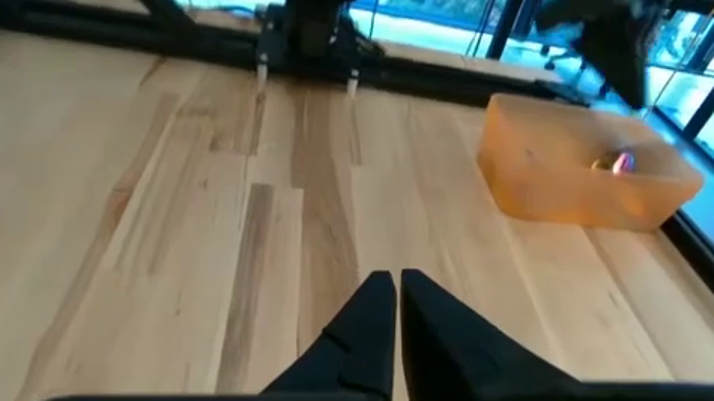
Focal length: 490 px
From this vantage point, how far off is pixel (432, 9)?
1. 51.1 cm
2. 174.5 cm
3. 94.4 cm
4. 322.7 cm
4
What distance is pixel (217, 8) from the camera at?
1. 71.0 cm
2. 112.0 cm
1
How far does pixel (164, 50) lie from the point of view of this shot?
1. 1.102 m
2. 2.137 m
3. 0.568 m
3
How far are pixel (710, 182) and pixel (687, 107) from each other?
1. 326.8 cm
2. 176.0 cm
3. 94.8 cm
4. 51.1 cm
3
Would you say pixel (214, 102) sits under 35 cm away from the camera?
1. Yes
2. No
2
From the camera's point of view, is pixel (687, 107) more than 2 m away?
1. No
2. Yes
2
